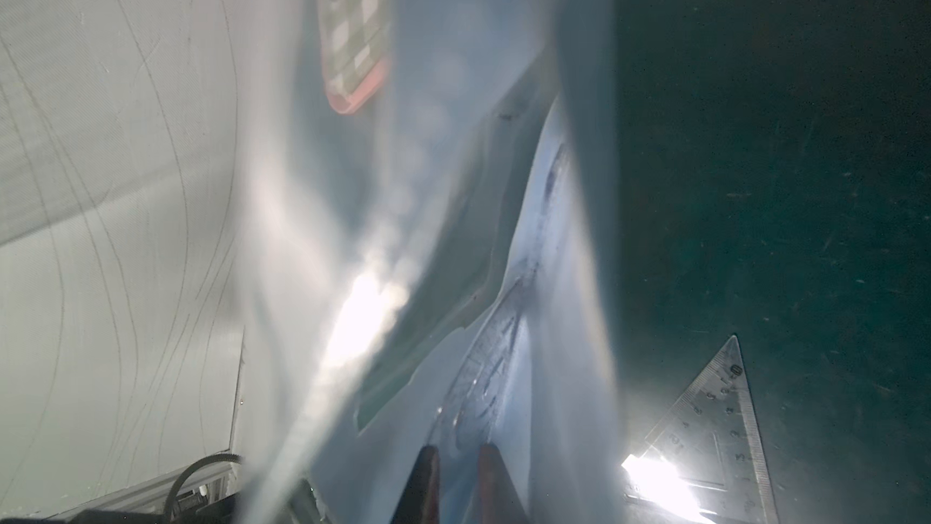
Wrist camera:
required lateral move for the triangle ruler at (697, 472) ... right
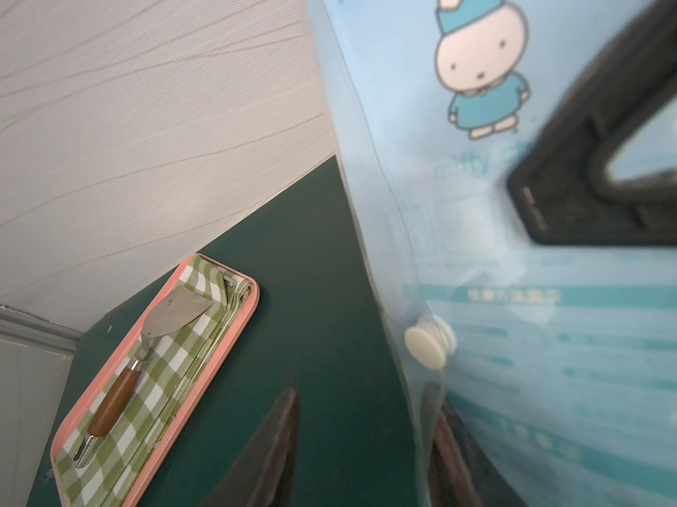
required lateral move for the green checked cloth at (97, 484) ... left
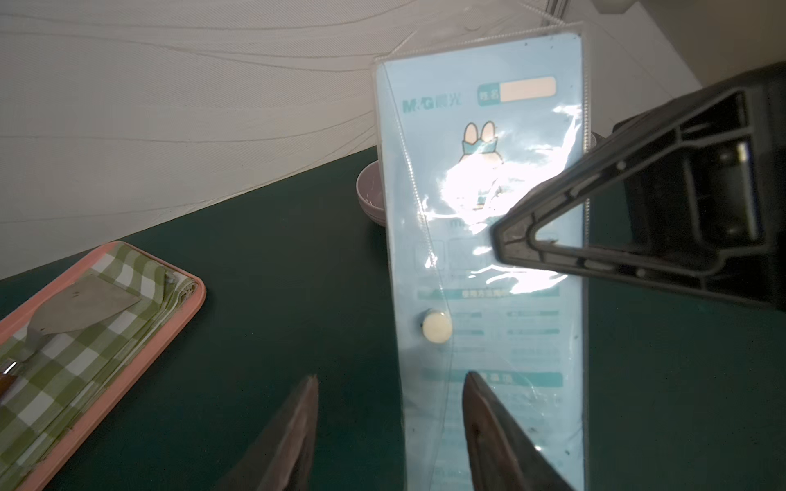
required lateral move for the green checked cloth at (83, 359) ... left
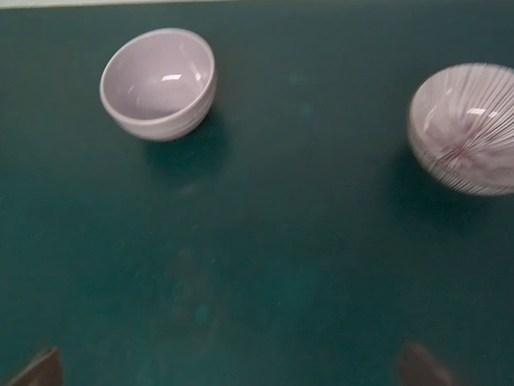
required lateral move for the grey striped bowl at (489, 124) ... right
